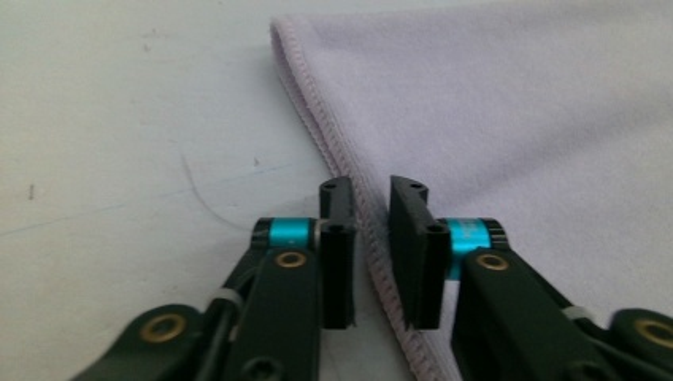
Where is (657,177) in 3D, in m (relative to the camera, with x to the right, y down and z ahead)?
(0.147, -0.006, 0.157)

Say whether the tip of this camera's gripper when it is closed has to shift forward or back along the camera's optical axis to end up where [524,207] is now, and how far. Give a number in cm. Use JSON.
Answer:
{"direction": "forward", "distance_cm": 1.8}

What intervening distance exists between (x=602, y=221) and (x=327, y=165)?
11.3 centimetres

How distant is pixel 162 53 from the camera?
0.460 ft

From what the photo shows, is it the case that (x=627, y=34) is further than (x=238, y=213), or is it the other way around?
(x=627, y=34)

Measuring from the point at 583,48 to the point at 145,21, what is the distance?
236 mm

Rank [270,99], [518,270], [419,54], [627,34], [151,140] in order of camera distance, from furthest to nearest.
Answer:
1. [627,34]
2. [419,54]
3. [270,99]
4. [151,140]
5. [518,270]

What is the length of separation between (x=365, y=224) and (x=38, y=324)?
86mm

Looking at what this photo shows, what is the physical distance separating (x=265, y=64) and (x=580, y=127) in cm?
14.9

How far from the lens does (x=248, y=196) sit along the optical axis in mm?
113

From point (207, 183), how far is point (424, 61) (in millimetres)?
112

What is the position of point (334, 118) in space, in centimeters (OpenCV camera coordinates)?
(-0.1, -2.4, 11.5)

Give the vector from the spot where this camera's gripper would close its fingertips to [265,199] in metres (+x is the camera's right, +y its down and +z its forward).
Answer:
(-0.033, -0.005, 0.001)

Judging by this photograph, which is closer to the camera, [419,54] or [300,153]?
[300,153]

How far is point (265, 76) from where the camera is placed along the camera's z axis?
0.472 feet

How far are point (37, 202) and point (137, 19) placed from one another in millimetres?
91

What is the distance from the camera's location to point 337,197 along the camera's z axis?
0.09m

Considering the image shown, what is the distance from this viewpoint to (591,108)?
0.568 feet

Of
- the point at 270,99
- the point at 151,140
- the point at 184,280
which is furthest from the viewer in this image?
the point at 270,99

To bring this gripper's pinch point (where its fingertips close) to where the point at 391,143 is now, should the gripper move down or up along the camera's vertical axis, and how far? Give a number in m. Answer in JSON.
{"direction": "up", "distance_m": 0.024}

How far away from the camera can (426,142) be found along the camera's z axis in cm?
12.9

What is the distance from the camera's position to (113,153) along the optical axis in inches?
4.43

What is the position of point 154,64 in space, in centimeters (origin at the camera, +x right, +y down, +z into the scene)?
(-7.3, -5.0, 13.6)

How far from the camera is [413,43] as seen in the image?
0.16 meters

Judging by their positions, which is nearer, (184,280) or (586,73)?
(184,280)

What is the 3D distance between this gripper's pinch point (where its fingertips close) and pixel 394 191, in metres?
0.02

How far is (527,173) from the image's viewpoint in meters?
0.14
